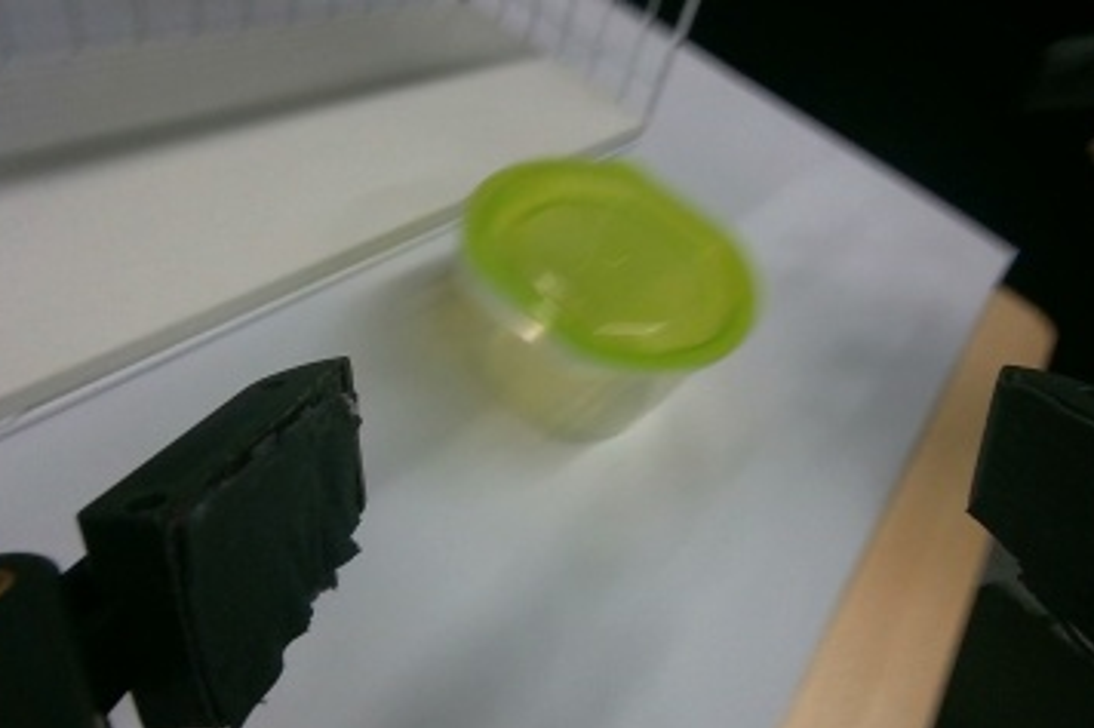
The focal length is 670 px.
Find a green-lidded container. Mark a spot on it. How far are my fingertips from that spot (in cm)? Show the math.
Where the fingertips would meet: at (662, 413), depth ≈ 11.4 cm
Green-lidded container: at (606, 284), depth ≈ 22.7 cm
Ahead = object depth - fingertip depth = 22.7 - 11.4 = 11.3 cm
Right of the fingertips ≈ -0.9 cm
Down from the fingertips ≈ -3.6 cm
Total distance = sqrt(ahead^2 + right^2 + down^2) = sqrt(11.3^2 + (-0.9)^2 + (-3.6)^2) = 11.9 cm
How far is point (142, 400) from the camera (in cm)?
20.5
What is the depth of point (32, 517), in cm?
17.5
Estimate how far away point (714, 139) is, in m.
0.454
